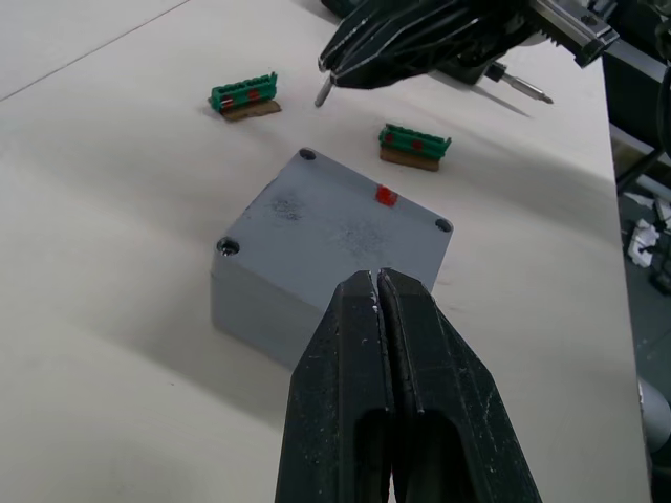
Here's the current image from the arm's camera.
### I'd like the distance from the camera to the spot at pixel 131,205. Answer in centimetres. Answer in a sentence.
From the lens, the spot at pixel 131,205 is about 20.8 cm away.

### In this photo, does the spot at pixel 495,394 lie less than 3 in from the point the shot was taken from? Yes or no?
Yes

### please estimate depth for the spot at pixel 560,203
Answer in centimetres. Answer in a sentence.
Along the camera's viewing axis, the spot at pixel 560,203 is 31.6 cm out.

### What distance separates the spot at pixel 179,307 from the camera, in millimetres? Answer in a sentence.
The camera sees the spot at pixel 179,307 at a depth of 181 mm.

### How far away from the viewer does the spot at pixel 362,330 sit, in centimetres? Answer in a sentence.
The spot at pixel 362,330 is at a depth of 6.9 cm.

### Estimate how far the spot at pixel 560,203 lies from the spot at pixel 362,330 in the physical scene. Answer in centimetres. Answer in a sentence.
The actual distance between the spot at pixel 362,330 and the spot at pixel 560,203 is close to 30.3 cm.

